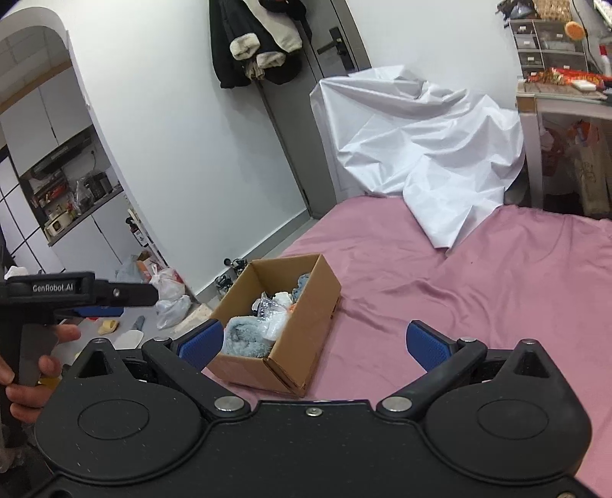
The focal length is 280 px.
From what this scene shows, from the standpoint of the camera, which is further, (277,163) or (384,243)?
(277,163)

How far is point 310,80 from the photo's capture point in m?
1.218

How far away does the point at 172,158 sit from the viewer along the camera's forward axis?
1.255 meters

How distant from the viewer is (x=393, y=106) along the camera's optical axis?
2.478 feet

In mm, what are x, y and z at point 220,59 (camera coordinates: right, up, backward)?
(-461, 963, -1128)

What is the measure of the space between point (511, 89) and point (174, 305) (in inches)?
69.33

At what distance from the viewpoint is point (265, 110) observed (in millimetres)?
1534

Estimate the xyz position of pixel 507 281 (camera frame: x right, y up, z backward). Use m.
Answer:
(0.279, -0.041, -0.341)

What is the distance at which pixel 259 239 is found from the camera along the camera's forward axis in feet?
5.544

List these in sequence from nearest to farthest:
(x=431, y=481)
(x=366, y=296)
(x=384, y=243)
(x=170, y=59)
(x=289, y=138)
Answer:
(x=431, y=481) < (x=366, y=296) < (x=384, y=243) < (x=170, y=59) < (x=289, y=138)

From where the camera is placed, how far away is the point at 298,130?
1.502 m

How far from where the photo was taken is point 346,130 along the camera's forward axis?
0.763 m

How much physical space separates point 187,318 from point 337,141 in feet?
3.837

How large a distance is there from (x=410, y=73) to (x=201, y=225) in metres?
1.226

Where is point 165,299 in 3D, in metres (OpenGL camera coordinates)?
(-0.792, -0.247, -1.372)

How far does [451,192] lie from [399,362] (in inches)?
17.66

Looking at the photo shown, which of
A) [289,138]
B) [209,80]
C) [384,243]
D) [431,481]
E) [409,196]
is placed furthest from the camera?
[289,138]

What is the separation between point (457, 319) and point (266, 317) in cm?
26.0

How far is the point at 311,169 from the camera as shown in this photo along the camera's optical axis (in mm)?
1630

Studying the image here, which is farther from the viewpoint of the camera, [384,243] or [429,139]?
[429,139]

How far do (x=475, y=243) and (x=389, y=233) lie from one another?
0.612 feet

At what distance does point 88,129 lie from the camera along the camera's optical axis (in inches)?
74.26

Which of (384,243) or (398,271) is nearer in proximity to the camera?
(398,271)
